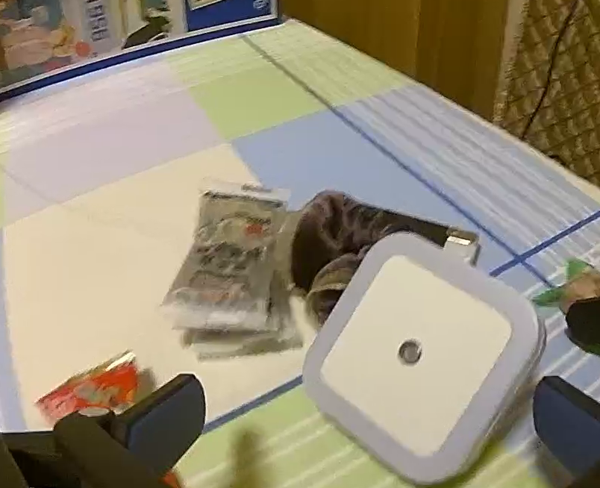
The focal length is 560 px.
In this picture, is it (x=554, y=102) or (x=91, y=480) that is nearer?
(x=91, y=480)

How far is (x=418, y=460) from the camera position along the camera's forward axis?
15.4 centimetres

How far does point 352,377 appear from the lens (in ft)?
0.571

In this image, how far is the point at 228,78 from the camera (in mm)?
416

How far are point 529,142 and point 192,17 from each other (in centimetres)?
55.2

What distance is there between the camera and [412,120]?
35.1 cm

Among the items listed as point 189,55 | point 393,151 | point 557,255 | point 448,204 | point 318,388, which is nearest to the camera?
point 318,388

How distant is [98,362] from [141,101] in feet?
0.786

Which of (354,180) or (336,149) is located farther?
(336,149)

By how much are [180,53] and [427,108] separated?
0.232 metres

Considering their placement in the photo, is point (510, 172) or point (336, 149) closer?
point (510, 172)

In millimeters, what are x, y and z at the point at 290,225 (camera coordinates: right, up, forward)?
(-4, 7, 225)

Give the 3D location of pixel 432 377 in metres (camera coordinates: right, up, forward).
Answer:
(0.039, -0.040, 0.159)

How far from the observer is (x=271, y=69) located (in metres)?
0.427

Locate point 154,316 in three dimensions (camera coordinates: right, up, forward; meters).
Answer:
(-0.063, -0.031, 0.234)

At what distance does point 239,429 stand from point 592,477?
142mm

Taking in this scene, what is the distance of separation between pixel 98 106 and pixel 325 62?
18.2cm

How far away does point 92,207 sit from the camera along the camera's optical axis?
29.8cm

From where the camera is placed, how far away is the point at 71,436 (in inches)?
3.47

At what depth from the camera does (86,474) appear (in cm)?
7.6

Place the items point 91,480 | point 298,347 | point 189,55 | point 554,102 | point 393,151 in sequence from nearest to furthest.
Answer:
point 91,480, point 298,347, point 393,151, point 189,55, point 554,102

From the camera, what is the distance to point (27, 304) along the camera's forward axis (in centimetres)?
24.2

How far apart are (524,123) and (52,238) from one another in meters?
0.701
